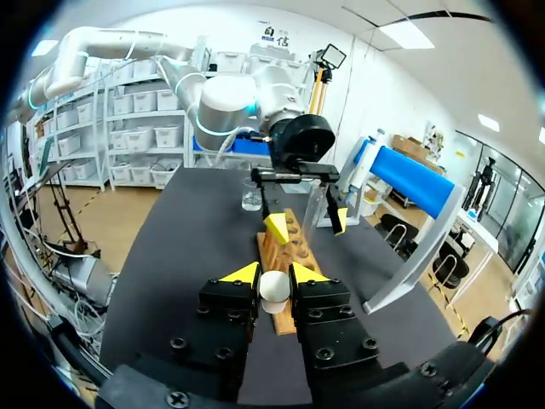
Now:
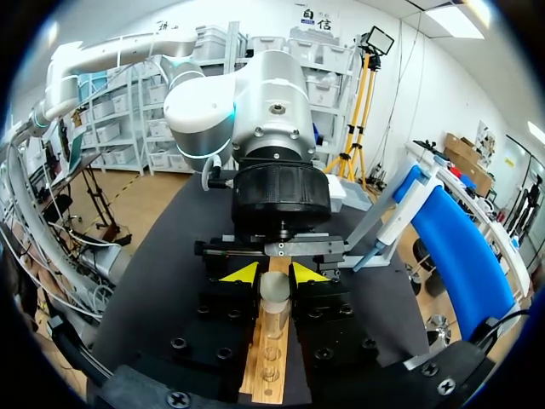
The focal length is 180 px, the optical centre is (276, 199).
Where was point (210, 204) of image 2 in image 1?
[200, 192]
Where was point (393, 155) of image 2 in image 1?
[343, 159]
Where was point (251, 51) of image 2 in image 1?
[214, 66]
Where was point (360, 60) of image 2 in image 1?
[313, 74]
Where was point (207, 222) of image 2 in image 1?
[202, 205]
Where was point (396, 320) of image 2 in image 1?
[379, 258]
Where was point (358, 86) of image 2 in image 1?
[310, 97]
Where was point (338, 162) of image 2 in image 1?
hidden
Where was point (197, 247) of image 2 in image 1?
[254, 171]
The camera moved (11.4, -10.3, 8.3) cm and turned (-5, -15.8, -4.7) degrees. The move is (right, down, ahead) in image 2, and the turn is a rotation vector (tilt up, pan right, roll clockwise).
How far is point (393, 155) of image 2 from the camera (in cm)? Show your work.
Match in image 1: (343, 159)
Lens distortion: too large to triangulate
Estimated depth ≈ 219.9 cm
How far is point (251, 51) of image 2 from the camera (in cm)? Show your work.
Match in image 1: (214, 66)
Lens distortion: too large to triangulate
Estimated depth ≈ 140.3 cm
